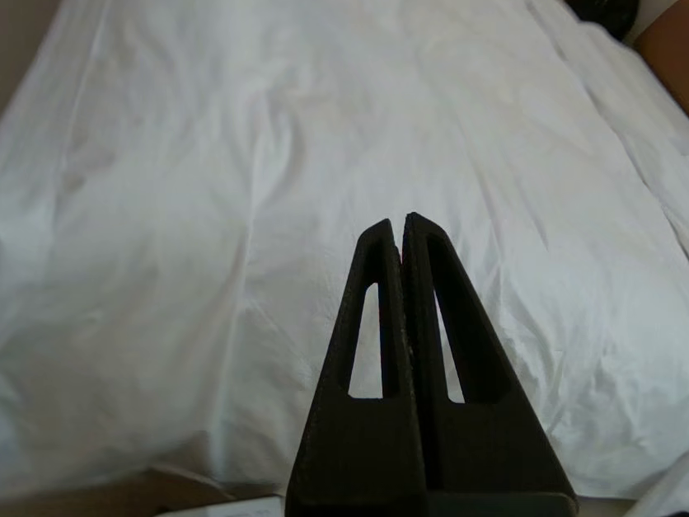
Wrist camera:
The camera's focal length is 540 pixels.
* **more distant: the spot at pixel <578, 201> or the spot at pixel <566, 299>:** The spot at pixel <578, 201>
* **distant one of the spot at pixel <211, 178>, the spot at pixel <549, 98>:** The spot at pixel <549, 98>
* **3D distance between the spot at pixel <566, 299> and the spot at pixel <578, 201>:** 29 centimeters
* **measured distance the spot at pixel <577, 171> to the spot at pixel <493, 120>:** 25 centimeters
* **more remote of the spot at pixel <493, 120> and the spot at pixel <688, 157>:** The spot at pixel <688, 157>
